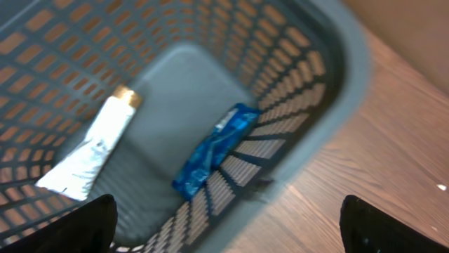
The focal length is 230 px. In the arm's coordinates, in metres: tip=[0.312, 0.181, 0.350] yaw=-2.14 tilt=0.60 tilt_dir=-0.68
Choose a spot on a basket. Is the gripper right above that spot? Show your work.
Basket: pixel (206, 55)
Where the gripper would land: (211, 172)
Offset right in the image ≈ -0.013 m
Offset up in the image ≈ 0.222 m
Image right, in the arm's axes = (cos(yaw), sin(yaw)) = (cos(-2.14), sin(-2.14)) = (-0.539, -0.842)
Image up, in the arm's axes = (-sin(yaw), cos(yaw)) = (0.842, -0.539)
Move = offset right × image right + offset up × image up = -0.013 × (-0.539, -0.842) + 0.222 × (0.842, -0.539) = (0.194, -0.109) m
Goal = tip + move = (0.312, 0.181) + (0.194, -0.109) = (0.506, 0.072) m
Length of the move = √(0.194² + (-0.109)²) = 0.223 m
Lined up (within 0.02 m)? 0.223 ≥ 0.02, so no
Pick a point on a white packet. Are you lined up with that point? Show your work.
White packet: pixel (69, 179)
Where the gripper would land: (211, 172)
Offset right in the image ≈ -0.235 m
Offset up in the image ≈ -0.015 m
Image right, in the arm's axes = (cos(yaw), sin(yaw)) = (cos(-2.14), sin(-2.14)) = (-0.539, -0.842)
Image up, in the arm's axes = (-sin(yaw), cos(yaw)) = (0.842, -0.539)
Move = offset right × image right + offset up × image up = -0.235 × (-0.539, -0.842) + (-0.015) × (0.842, -0.539) = (0.114, 0.206) m
Goal = tip + move = (0.312, 0.181) + (0.114, 0.206) = (0.426, 0.387) m
Length of the move = √(0.114² + 0.206²) = 0.235 m
Lined up (within 0.02 m)? 0.235 ≥ 0.02, so no
